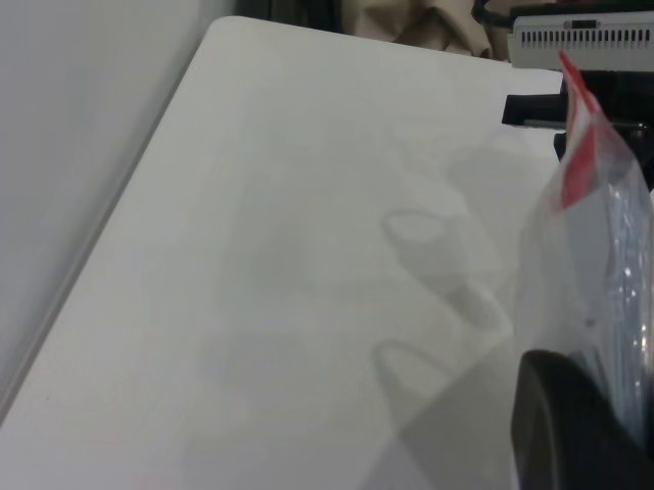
[request] Range to the point at x=176, y=322? Reply in plain English.
[reply] The estimated depth of the point at x=176, y=322 from the camera is 413 millimetres.
[request] How far off is the point at x=106, y=241 from whoever took this picture? Reply in plain English.
[reply] The camera is separated from the point at x=106, y=241 by 458 millimetres.
[request] Give the depth of the point at x=510, y=261 relative to the camera. Reply in plain English.
[reply] The depth of the point at x=510, y=261 is 498 millimetres.
[request] What distance separates the point at x=336, y=67 from the camera? Reply in plain English.
[reply] Relative to the camera, the point at x=336, y=67 sits at a depth of 678 millimetres.
[request] For this image, determine the depth of the point at x=6, y=319. Reply in plain English.
[reply] Judging by eye, the point at x=6, y=319 is 396 millimetres from the camera.
[request] Can you tell how far the point at x=276, y=188 is from the camera? Reply in plain English.
[reply] The camera depth at the point at x=276, y=188 is 524 millimetres.
